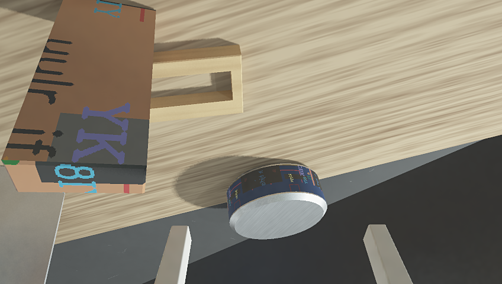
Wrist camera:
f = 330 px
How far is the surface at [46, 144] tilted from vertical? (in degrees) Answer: roughly 0°
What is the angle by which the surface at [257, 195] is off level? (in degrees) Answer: roughly 89°
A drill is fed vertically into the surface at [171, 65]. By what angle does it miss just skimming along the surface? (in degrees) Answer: roughly 90°
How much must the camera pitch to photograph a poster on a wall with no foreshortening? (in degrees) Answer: roughly 37°
